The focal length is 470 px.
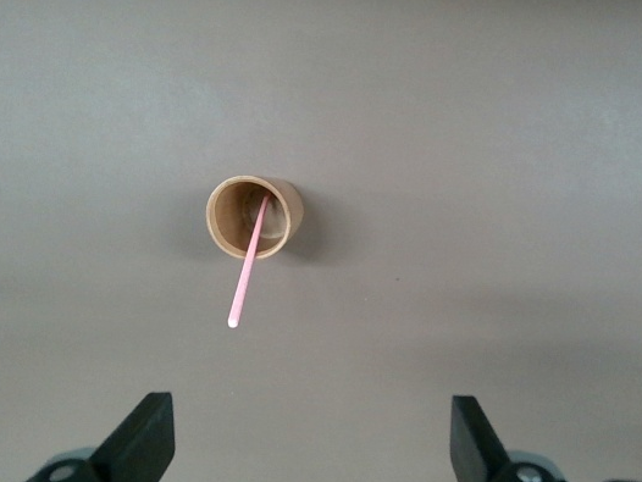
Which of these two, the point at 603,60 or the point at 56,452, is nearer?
the point at 603,60

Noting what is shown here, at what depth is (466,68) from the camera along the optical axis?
545 millimetres

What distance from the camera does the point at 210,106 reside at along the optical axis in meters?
0.572

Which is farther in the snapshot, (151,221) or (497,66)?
(151,221)

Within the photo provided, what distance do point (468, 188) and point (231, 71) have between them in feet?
1.039

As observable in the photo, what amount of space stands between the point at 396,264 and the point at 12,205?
482mm

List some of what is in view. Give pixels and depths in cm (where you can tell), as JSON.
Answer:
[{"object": "chopstick", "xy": [247, 272], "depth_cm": 43.9}, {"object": "tan cup", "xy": [254, 216]}]

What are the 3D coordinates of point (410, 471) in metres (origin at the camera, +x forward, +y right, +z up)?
(0.617, 0.119, -0.304)

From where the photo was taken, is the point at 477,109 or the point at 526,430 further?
the point at 526,430

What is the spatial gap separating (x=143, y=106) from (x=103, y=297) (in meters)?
0.244

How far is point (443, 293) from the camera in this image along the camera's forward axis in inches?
22.95

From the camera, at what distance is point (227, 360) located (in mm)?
614

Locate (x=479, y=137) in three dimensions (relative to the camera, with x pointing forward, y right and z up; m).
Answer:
(0.555, 0.190, 0.125)

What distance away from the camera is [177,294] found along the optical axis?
23.88 inches

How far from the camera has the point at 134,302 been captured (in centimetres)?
61.2

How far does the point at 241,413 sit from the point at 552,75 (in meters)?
0.571

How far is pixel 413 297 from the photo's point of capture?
1.923ft

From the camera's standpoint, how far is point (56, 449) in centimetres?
64.6
